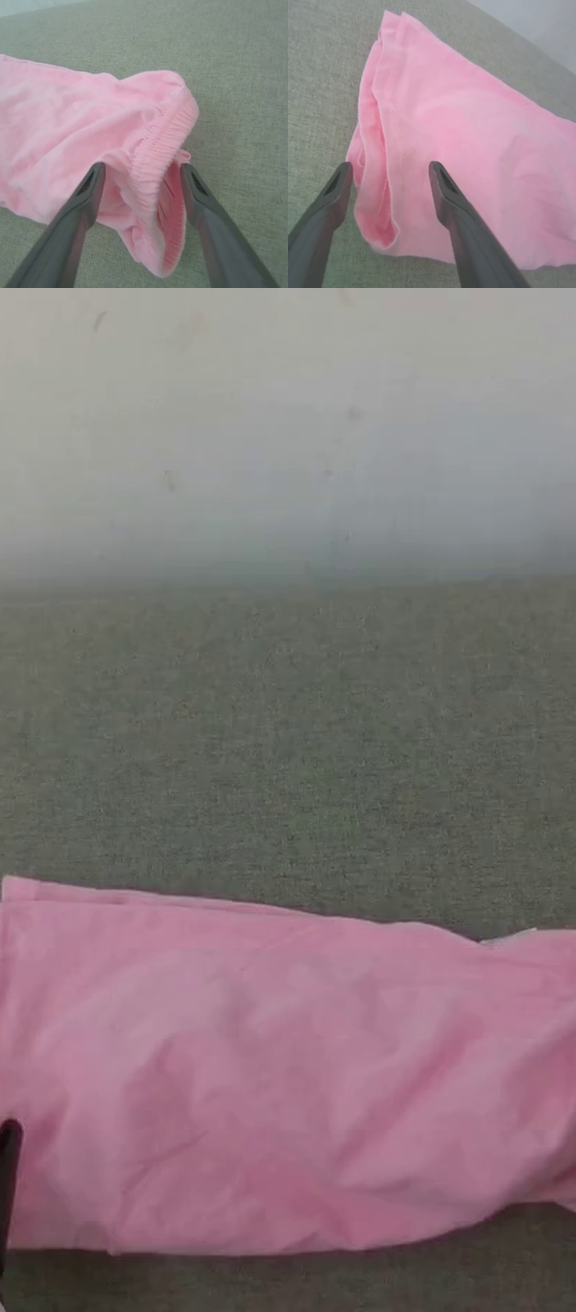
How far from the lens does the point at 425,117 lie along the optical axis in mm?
149

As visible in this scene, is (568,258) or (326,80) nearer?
(326,80)

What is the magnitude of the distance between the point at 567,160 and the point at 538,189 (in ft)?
0.191

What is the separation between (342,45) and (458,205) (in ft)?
0.437

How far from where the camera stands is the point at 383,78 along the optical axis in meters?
0.133

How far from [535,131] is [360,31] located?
0.187 metres

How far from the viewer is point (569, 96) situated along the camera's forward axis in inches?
13.74

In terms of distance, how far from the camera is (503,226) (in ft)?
0.519

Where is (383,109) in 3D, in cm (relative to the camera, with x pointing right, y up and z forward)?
(-3.2, 2.3, 12.4)

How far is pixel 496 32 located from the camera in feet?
0.962

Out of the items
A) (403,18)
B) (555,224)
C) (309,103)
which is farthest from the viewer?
(555,224)

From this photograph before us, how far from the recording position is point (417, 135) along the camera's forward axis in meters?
0.139

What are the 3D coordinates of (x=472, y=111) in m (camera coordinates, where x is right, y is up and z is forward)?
(0.034, 0.028, 0.175)

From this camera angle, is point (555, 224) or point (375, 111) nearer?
point (375, 111)

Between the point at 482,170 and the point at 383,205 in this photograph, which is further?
the point at 482,170

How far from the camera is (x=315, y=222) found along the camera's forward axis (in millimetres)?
61

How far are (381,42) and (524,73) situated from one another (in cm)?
22.1

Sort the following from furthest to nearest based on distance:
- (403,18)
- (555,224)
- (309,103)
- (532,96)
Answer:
(532,96), (555,224), (403,18), (309,103)

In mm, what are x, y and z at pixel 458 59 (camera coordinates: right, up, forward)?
(24, 78, 186)

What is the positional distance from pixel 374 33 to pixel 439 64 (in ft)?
0.199

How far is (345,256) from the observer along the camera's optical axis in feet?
0.338

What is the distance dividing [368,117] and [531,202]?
0.150m

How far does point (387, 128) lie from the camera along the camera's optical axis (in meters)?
0.121
